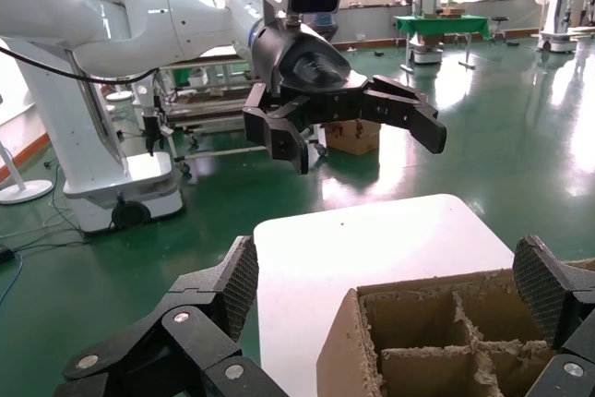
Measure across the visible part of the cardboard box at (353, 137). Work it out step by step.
True size ~ 44.0 cm
Edges: (327, 137), (378, 137)
Apparent size = 378 - 327 = 51 px
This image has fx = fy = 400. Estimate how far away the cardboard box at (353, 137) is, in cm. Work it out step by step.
Distance from the camera = focal length * true size / apparent size = 400 * 44.0 / 51 = 345.1 cm
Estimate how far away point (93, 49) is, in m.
0.518
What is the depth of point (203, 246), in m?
2.331
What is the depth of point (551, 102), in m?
4.238
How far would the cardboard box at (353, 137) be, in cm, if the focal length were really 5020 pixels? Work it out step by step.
Distance from the camera = focal length * true size / apparent size = 5020 * 44.0 / 51 = 4331.0 cm
